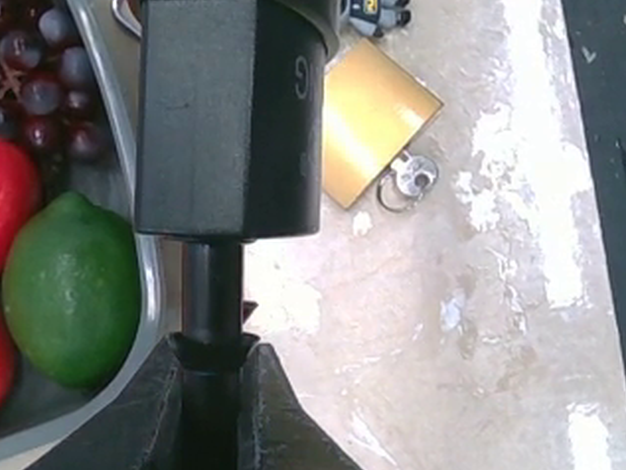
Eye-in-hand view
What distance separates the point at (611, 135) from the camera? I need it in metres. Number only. 0.367
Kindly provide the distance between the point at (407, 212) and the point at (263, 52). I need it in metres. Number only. 0.275
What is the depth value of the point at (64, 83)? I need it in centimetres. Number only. 34.8
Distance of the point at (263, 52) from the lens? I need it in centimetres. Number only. 9.9
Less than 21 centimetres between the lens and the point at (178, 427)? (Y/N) Y
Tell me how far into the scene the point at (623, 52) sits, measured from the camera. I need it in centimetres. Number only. 36.8
